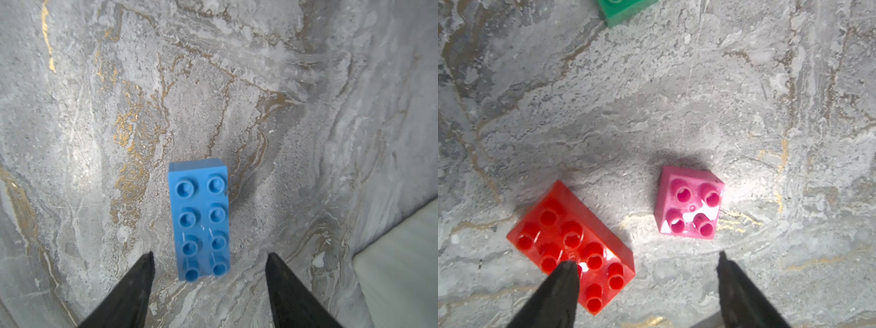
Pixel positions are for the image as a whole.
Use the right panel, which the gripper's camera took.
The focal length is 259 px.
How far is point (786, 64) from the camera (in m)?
0.157
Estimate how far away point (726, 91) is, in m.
0.154
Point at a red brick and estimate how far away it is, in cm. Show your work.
Position in the image: (564, 235)
Edges: (531, 207), (619, 291)
Span in the image = √((619 - 531)² + (291 - 207)²) = 122 px
Real span ≈ 6.3 cm
Depth = focal length × real span / span in the image = 259 × 6.3 / 122 = 13.4 cm
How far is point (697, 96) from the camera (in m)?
0.153
